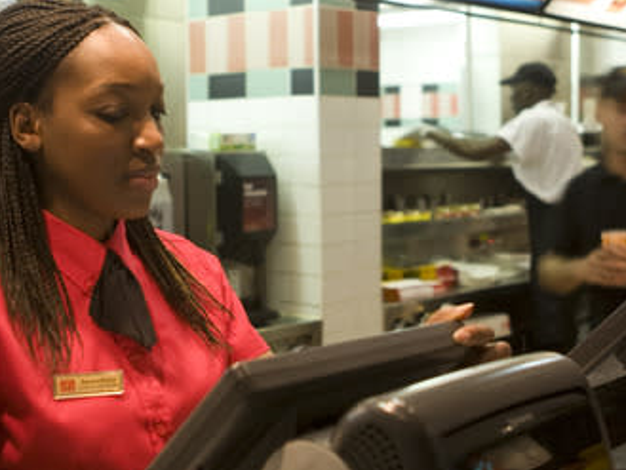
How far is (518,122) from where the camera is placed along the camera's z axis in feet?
17.2

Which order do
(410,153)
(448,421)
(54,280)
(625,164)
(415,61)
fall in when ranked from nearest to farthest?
(448,421)
(54,280)
(625,164)
(410,153)
(415,61)

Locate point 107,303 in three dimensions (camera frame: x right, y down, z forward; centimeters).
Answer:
(-25, 8, 128)

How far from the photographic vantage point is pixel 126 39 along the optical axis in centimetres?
130

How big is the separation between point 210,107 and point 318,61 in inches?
27.5

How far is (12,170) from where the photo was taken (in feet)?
4.26

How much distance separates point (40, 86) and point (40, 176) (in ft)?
0.40

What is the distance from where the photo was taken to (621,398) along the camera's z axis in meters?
2.02

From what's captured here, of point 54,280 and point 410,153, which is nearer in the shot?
point 54,280

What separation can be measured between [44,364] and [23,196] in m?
0.23

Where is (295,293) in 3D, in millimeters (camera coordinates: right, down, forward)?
(-75, 250, 4451)

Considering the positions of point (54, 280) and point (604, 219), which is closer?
point (54, 280)

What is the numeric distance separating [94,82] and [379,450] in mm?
615

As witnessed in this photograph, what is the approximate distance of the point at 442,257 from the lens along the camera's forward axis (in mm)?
5854

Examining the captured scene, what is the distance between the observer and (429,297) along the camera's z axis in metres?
4.98

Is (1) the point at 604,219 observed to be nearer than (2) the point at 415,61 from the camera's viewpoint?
Yes

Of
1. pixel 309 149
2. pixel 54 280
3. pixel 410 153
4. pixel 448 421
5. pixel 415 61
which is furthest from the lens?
pixel 415 61

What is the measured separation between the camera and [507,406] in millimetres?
940

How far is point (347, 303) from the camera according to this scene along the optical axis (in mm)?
4527

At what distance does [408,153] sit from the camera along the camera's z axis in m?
5.23

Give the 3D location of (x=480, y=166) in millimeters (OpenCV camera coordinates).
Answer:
(975, -402, 6099)

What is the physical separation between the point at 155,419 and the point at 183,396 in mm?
60

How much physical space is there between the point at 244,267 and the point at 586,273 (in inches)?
56.2
